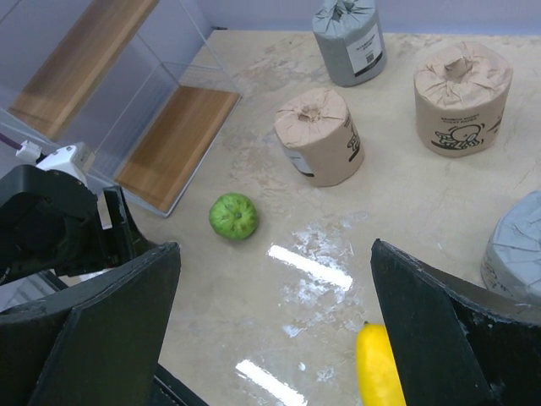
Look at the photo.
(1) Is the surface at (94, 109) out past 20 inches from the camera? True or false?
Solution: True.
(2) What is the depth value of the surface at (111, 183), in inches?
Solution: The camera is 27.9 inches from the surface at (111, 183).
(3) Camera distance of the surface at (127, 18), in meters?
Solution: It's about 0.494 meters away.
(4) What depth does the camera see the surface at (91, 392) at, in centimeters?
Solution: Somewhere near 8.0 centimeters.
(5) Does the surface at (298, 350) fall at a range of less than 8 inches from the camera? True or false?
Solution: False.
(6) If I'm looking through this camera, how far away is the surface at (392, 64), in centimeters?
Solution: The camera is 58.9 centimeters from the surface at (392, 64).
